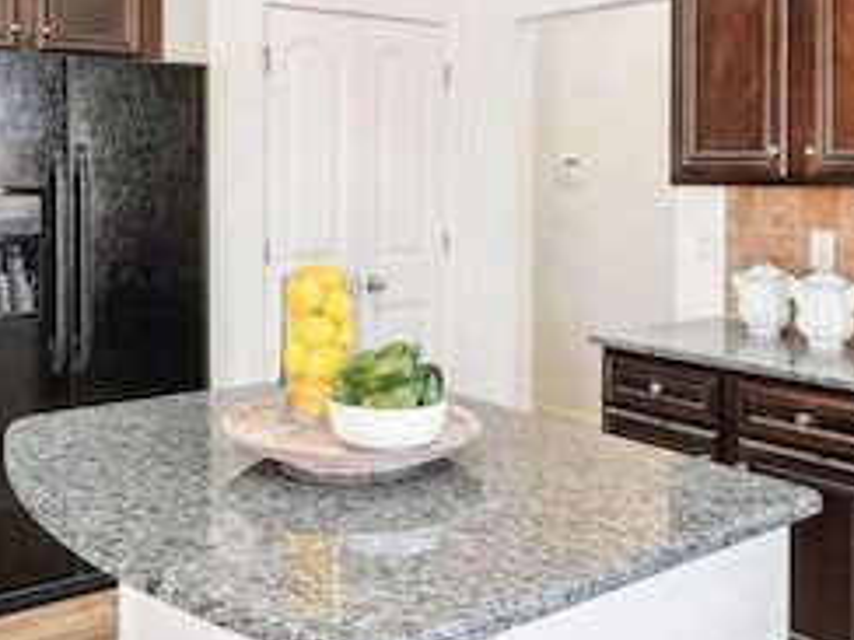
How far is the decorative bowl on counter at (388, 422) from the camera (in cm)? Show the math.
Edges: (327, 422), (445, 424)
Physical size ≈ 17.8 cm
Size in pixels = √((445 - 327)² + (424 - 422)²) = 118 px
Focal length ≈ 1060 px
Depth = focal length · physical size / size in pixels = 1060 · 17.8 / 118 = 159.9 cm
